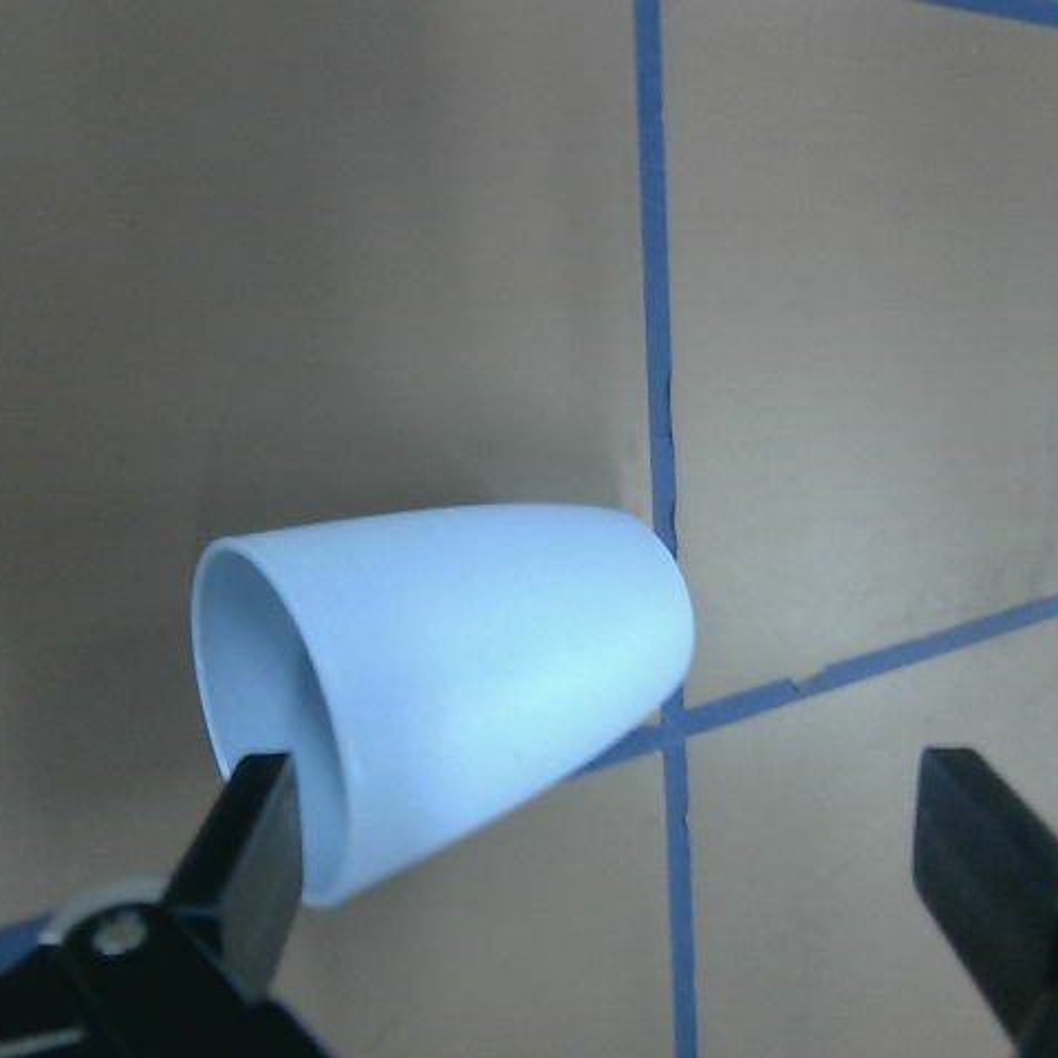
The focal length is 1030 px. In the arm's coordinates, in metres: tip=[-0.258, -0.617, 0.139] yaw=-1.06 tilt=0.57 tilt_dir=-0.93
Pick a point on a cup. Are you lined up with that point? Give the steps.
Cup: at (448, 660)
Spot straight below the gripper: (438, 684)
Offset right in the image: about 0.004 m
Offset up in the image: about 0.003 m
Image right, in the arm's axes = (cos(yaw), sin(yaw)) = (cos(-1.06), sin(-1.06)) = (0.489, -0.872)
Image up, in the arm's axes = (-sin(yaw), cos(yaw)) = (0.872, 0.489)
Move = offset right * image right + offset up * image up = 0.004 * (0.489, -0.872) + 0.003 * (0.872, 0.489) = (0.005, -0.002) m
New position = tip + move = (-0.258, -0.617) + (0.005, -0.002) = (-0.253, -0.619) m
Length of the move = sqrt(0.005^2 + (-0.002)^2) = 0.005 m
Lined up (within 0.02 m)? 0.005 < 0.02, so yes
